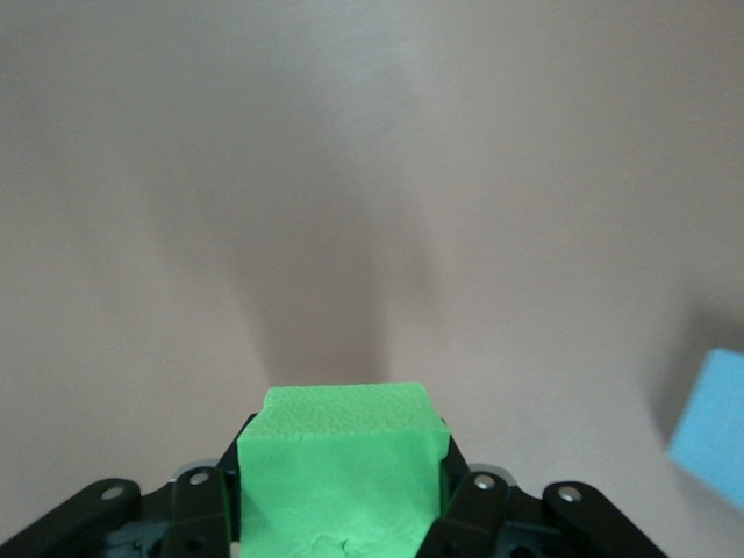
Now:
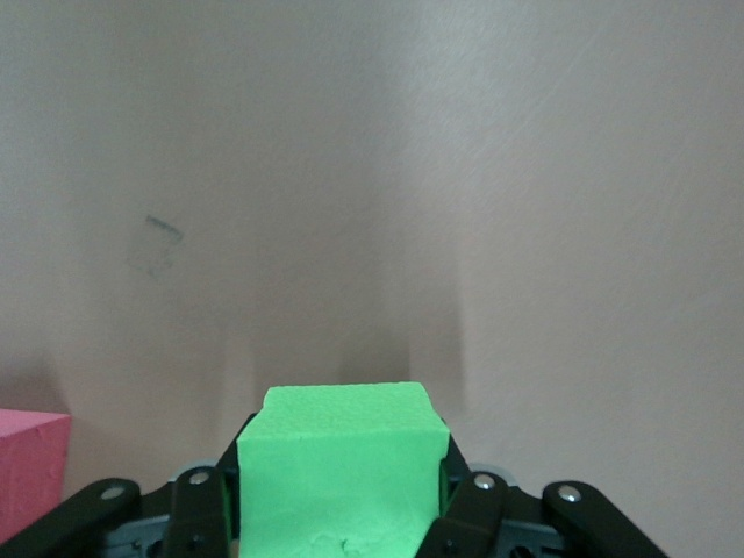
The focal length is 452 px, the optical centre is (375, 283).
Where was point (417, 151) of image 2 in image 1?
[69, 455]
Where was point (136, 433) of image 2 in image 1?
out of view
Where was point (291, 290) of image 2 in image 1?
out of view
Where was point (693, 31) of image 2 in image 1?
[233, 298]
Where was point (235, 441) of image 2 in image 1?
on the gripper
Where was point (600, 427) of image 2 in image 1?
out of view
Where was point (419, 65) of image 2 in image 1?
[47, 388]
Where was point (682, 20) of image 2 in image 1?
[222, 290]
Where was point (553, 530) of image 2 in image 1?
on the gripper
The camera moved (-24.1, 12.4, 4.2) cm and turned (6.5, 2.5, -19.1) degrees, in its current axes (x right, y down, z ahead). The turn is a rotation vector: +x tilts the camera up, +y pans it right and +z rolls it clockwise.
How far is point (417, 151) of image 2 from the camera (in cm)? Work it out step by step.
Match in image 1: (69, 455)
Lens distortion: small
Corrected for the turn = (69, 455) rotated by (-6.5, -2.5, 19.1) degrees = (-25, 399)
Parallax in x = -25 − 417 = -442 px
Pixels from centre = -25 − 375 = -400 px
Depth = (focal length × move right − pixels from centre × move ahead) ÷ parallax = (452 × (-24.1) − (-400) × 4.2) ÷ (-442) = (-10893.2 − (-1680)) ÷ (-442) = -9213.2 ÷ (-442) = 20.8 cm
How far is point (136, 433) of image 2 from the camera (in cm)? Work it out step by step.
Match in image 1: out of view, so can't triangulate
Estimated depth ≈ 19.8 cm
